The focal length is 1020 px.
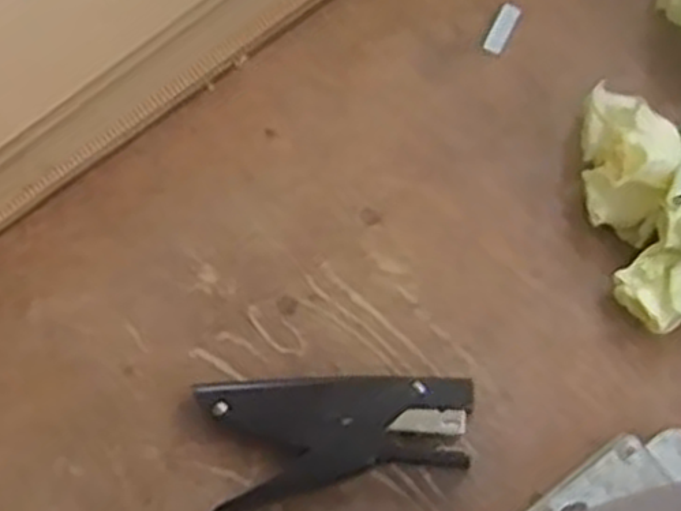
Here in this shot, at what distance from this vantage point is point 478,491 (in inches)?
22.02

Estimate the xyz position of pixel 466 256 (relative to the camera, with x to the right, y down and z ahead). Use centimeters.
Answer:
(7.4, 0.1, 60.1)

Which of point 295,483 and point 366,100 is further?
point 366,100

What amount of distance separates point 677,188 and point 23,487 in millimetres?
395

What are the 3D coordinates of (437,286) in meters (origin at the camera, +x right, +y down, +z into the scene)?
(0.057, 0.018, 0.596)

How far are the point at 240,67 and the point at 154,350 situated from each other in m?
0.187

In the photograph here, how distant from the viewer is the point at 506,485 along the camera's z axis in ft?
1.832

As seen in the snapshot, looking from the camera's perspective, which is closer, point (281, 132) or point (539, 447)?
point (539, 447)

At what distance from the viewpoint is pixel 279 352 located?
58.8cm

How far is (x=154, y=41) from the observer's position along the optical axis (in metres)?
0.607

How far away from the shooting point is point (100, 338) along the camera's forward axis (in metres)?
0.595

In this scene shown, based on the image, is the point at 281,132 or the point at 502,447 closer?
the point at 502,447

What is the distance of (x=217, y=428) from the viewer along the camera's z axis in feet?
1.897

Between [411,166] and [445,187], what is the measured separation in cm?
2.4

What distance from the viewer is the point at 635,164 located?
21.34 inches

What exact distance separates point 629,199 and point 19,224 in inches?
14.28

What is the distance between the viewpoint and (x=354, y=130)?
627mm

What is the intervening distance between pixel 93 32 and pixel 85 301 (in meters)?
0.161

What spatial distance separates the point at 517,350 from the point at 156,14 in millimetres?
292

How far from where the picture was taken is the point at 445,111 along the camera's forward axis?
0.629m

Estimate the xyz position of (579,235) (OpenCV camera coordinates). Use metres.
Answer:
(0.140, -0.012, 0.601)
